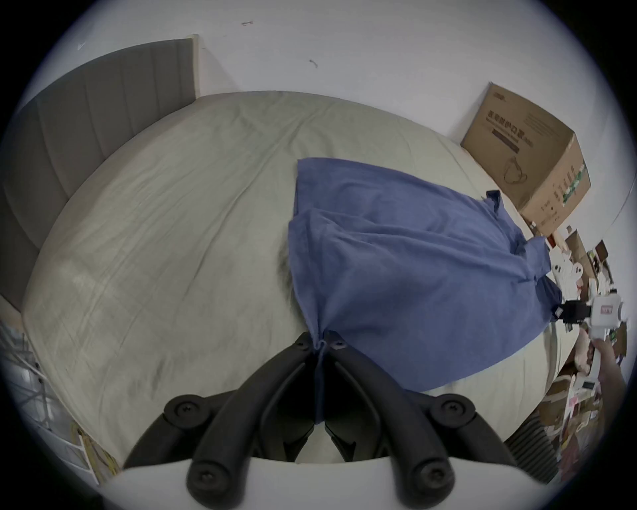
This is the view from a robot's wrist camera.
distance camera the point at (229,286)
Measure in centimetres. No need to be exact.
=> The point at (229,286) is at a depth of 15 cm.
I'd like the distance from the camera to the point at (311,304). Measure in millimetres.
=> In camera coordinates, the point at (311,304) has a depth of 144 mm.
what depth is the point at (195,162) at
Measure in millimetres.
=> The distance from the camera to the point at (195,162) is 241 mm.
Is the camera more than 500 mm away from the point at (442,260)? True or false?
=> false
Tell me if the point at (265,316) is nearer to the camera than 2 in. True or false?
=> false
